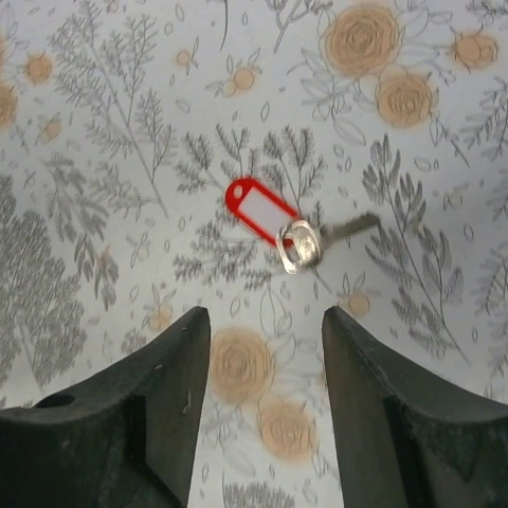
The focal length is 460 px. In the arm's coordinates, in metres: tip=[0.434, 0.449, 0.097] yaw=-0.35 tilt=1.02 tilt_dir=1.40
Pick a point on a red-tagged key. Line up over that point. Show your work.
Red-tagged key: at (255, 205)
Where the gripper would land: (316, 313)
Gap right in the image ≈ -0.032 m
Gap up in the image ≈ 0.058 m
Image right, in the arm's axes = (cos(yaw), sin(yaw)) = (cos(-0.35), sin(-0.35)) = (0.939, -0.343)
Image up, in the arm's axes = (-sin(yaw), cos(yaw)) = (0.343, 0.939)
Move = gap right · image right + gap up · image up = -0.032 · (0.939, -0.343) + 0.058 · (0.343, 0.939) = (-0.010, 0.065) m
New position = tip + move = (0.434, 0.449) + (-0.010, 0.065) = (0.424, 0.514) m
Distance to move = √((-0.010)² + 0.065²) = 0.066 m
Already lined up (within 0.02 m)? 0.066 ≥ 0.02, so no
